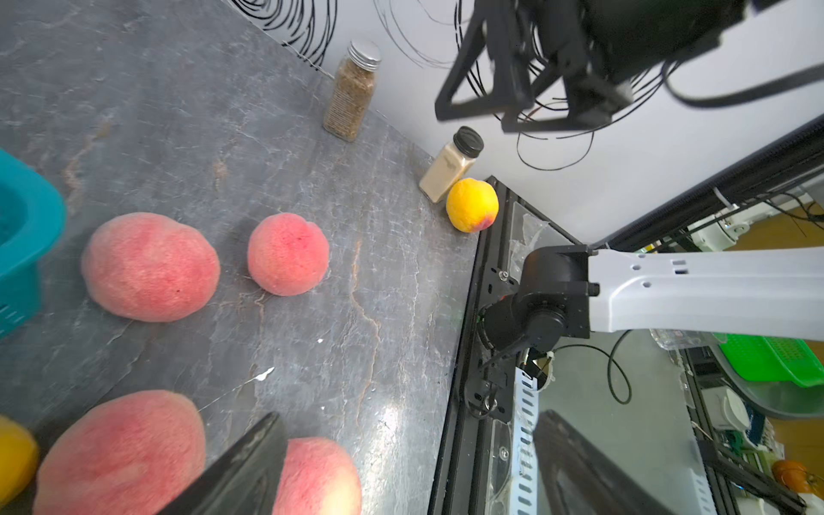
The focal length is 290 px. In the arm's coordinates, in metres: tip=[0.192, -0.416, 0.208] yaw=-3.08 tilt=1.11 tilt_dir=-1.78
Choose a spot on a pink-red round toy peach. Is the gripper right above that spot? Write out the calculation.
Pink-red round toy peach: at (150, 267)
Spot straight below the gripper: (311, 441)
Gap right in the picture ≈ -0.126 m
Gap up in the picture ≈ 0.094 m
Picture right, in the arm's axes = (cos(yaw), sin(yaw)) = (cos(-3.08), sin(-3.08)) = (-0.998, -0.062)
Picture up, in the arm's axes = (-sin(yaw), cos(yaw)) = (0.062, -0.998)
Move = gap right × picture right + gap up × picture up = -0.126 × (-0.998, -0.062) + 0.094 × (0.062, -0.998) = (0.132, -0.086) m
Target = tip + move = (0.192, -0.416) + (0.132, -0.086) = (0.324, -0.502) m
Distance to move = √(0.132² + (-0.086)²) = 0.158 m
Lined up (within 0.02 m)? 0.158 ≥ 0.02, so no
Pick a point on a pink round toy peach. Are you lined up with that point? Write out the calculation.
Pink round toy peach: at (127, 458)
Spot straight below the gripper: (311, 441)
Gap right in the picture ≈ -0.097 m
Gap up in the picture ≈ -0.009 m
Picture right, in the arm's axes = (cos(yaw), sin(yaw)) = (cos(-3.08), sin(-3.08)) = (-0.998, -0.062)
Picture up, in the arm's axes = (-sin(yaw), cos(yaw)) = (0.062, -0.998)
Move = gap right × picture right + gap up × picture up = -0.097 × (-0.998, -0.062) + (-0.009) × (0.062, -0.998) = (0.096, 0.015) m
Target = tip + move = (0.192, -0.416) + (0.096, 0.015) = (0.288, -0.401) m
Distance to move = √(0.096² + 0.015²) = 0.097 m
Lined up (within 0.02 m)? 0.097 ≥ 0.02, so no
